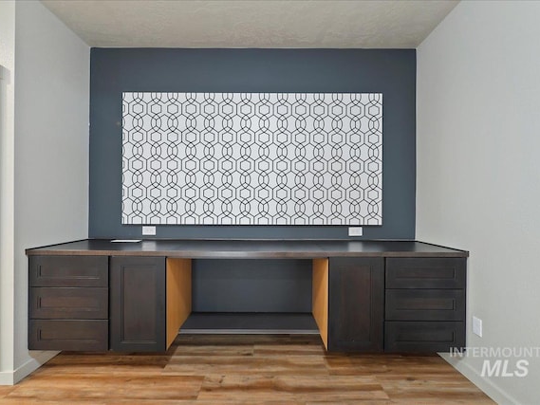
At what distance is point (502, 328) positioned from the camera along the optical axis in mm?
2303

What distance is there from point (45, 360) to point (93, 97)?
2.26 metres

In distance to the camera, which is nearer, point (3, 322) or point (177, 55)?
point (3, 322)

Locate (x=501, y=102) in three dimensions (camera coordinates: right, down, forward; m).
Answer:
(1.36, -0.59, 2.32)

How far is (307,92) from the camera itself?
3.58 metres

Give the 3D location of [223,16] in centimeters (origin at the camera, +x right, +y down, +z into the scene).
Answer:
(-35, -140, 293)

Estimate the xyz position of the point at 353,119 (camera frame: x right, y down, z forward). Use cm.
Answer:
(76, -75, 356)

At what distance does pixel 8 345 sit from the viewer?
249 centimetres

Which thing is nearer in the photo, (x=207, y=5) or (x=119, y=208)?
(x=207, y=5)

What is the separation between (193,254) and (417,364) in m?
1.85

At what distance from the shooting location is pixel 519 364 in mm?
2147

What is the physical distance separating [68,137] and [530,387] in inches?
141

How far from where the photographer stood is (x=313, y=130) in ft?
11.7

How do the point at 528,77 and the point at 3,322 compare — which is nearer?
the point at 528,77

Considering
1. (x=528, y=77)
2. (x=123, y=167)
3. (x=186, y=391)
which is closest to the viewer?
(x=528, y=77)

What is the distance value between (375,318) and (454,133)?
146 centimetres

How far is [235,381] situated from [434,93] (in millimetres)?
2702

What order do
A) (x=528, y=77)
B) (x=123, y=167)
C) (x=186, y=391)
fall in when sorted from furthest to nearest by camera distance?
1. (x=123, y=167)
2. (x=186, y=391)
3. (x=528, y=77)

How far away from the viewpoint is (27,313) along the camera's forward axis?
8.59 ft

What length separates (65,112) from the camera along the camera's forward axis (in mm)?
3149

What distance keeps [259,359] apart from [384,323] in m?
0.97

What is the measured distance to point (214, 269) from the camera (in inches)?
141

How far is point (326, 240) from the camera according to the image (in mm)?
3538
